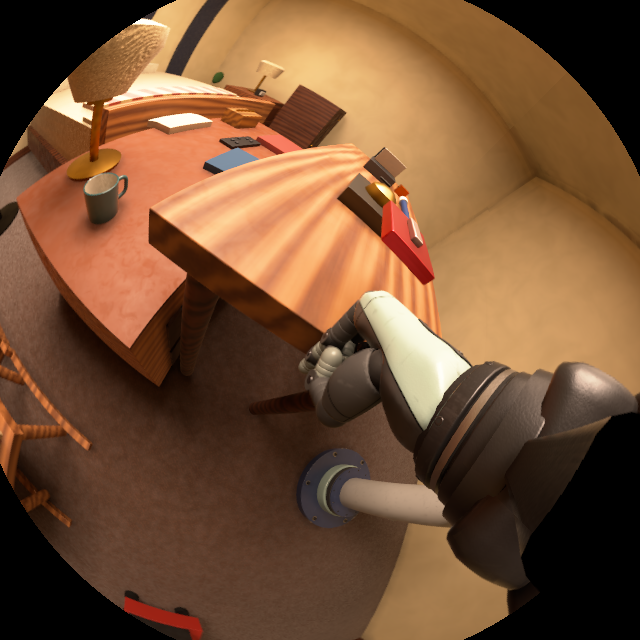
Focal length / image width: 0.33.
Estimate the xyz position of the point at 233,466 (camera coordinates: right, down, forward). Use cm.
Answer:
(-36.4, 61.6, 68.8)

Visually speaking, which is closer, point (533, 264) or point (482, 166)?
point (533, 264)

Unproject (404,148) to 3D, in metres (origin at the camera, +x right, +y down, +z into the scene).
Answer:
(1.155, -2.345, 2.056)

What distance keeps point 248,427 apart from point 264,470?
0.22m

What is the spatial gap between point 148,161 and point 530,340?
8.054 ft

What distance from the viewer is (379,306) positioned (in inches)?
4.58

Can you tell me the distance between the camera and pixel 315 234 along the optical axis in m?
0.25

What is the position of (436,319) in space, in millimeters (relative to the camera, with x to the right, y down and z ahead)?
(245, -1, 399)

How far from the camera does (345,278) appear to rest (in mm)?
250

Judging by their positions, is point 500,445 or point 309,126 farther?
point 309,126

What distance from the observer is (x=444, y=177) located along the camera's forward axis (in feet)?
7.09

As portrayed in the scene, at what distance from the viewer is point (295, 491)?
30.54 inches

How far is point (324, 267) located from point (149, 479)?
0.97 metres

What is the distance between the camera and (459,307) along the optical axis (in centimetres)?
198.8

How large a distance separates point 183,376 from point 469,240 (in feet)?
11.17

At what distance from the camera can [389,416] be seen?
80mm

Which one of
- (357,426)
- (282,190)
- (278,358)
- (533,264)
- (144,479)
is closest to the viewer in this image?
(282,190)

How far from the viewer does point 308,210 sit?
0.27 m

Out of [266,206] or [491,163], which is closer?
[266,206]

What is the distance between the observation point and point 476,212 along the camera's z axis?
233.0 cm

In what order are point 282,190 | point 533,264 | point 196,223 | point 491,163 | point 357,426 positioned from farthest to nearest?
point 491,163
point 533,264
point 357,426
point 282,190
point 196,223

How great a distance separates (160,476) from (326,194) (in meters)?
1.05

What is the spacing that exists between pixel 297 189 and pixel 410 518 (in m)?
0.99
